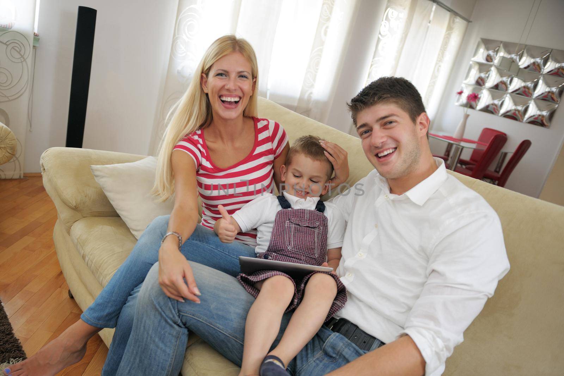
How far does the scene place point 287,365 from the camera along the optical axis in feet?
3.37

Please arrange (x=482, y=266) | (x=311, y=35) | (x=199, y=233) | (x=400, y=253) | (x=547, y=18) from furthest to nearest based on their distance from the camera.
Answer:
1. (x=547, y=18)
2. (x=311, y=35)
3. (x=199, y=233)
4. (x=400, y=253)
5. (x=482, y=266)

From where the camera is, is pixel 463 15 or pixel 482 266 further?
pixel 463 15

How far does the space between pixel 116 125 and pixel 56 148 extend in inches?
55.0

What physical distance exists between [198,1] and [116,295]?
246 cm

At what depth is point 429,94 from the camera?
6.09 metres

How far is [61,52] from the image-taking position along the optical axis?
2811mm

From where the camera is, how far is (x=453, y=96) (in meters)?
6.60

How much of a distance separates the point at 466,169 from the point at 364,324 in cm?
468

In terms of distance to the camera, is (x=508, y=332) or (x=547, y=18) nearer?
(x=508, y=332)

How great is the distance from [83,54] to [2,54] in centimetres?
56

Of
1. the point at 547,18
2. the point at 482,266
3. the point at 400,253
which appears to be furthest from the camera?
the point at 547,18

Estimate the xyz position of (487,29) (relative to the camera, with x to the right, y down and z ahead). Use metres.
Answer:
(3.13, -2.42, 6.18)

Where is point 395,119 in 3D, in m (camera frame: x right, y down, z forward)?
(0.34, -0.20, 1.21)

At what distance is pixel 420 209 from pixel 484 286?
268mm

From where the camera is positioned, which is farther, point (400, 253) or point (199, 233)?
point (199, 233)

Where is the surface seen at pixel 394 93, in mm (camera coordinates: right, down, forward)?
(338, -285, 1221)

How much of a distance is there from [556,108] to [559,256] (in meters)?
5.66

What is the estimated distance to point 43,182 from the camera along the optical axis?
174cm

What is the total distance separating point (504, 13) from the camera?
19.8ft

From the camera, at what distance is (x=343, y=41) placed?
420 cm

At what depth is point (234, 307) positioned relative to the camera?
1093 mm

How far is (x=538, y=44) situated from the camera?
5.73 metres
